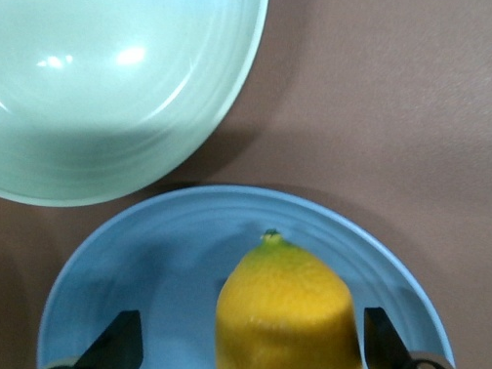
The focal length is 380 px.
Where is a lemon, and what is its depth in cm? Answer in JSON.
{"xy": [288, 352], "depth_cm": 12.9}
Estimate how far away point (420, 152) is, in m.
0.173
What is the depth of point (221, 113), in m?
0.157
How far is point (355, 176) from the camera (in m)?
0.178
